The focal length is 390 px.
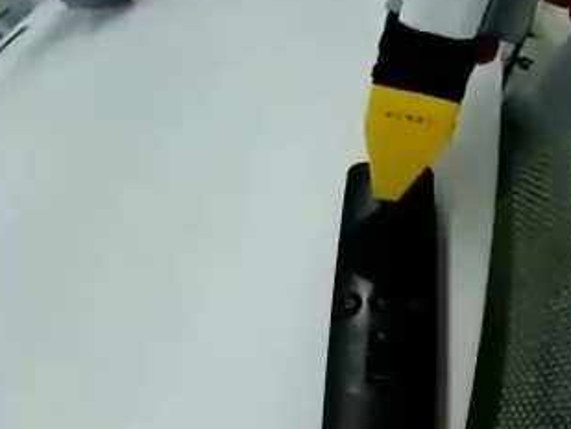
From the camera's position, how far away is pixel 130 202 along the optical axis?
0.695 ft

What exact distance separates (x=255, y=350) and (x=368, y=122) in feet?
0.30

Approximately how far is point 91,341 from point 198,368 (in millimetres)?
65

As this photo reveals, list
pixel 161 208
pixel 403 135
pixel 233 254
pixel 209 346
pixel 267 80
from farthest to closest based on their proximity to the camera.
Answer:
pixel 267 80 > pixel 161 208 > pixel 233 254 > pixel 209 346 > pixel 403 135

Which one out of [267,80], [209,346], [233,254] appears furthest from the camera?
[267,80]

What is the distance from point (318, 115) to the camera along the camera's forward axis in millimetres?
214

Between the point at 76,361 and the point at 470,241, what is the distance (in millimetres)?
192

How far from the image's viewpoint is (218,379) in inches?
5.61

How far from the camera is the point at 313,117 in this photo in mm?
215

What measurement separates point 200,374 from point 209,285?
0.04 metres

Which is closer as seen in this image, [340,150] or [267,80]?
[340,150]

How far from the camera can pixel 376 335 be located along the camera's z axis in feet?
0.41

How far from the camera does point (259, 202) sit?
18.7 centimetres

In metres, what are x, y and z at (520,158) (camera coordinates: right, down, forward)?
(0.113, -0.033, 0.169)

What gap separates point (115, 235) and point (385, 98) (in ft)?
0.52

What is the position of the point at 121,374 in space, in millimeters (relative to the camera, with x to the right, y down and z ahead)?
(-77, 65, 155)

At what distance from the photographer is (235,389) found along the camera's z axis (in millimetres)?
139

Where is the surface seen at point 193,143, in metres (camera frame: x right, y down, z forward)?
(-0.055, -0.043, 0.226)

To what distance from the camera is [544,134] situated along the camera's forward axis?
0.517 feet

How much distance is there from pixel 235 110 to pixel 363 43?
0.10m

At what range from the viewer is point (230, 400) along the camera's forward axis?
0.449ft

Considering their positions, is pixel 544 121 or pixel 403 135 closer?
pixel 403 135
